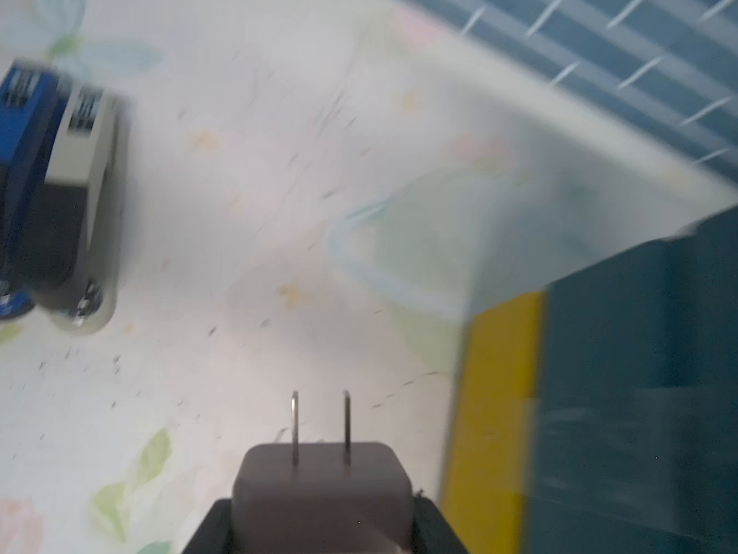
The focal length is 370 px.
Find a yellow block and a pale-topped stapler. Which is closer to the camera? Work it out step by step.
Yellow block: at (483, 500), depth ≈ 23.5 cm
Pale-topped stapler: at (14, 232), depth ≈ 20.4 cm
Comparison: 20.4 < 23.5
Closer: pale-topped stapler
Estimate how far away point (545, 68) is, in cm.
43.4
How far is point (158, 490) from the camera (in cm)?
22.7
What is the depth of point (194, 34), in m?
0.33
